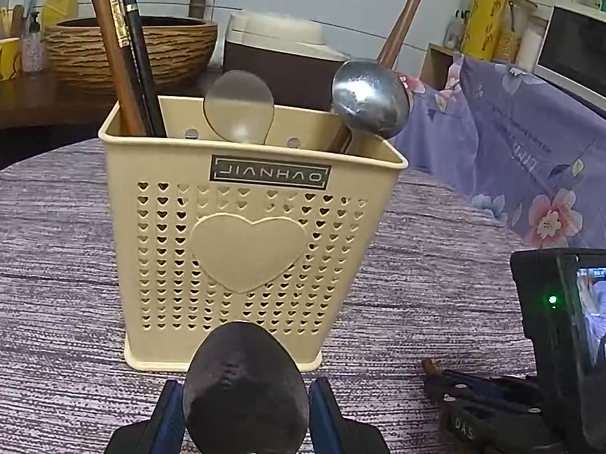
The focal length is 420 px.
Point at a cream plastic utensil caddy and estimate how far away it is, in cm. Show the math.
Position in the image: (225, 231)
Edge pixels: (114, 234), (374, 232)
Size in pixels = √((374 − 114)² + (234 − 232)²) = 260 px
Physical size ≈ 12.9 cm
Depth = focal length × physical size / size in pixels = 420 × 12.9 / 260 = 20.8 cm
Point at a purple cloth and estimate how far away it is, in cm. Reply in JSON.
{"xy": [537, 161], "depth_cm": 72.3}
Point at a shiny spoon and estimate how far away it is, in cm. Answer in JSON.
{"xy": [244, 396], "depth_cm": 10.7}
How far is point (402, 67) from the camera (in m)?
1.142
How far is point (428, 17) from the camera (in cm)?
102.5
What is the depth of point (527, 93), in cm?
74.0
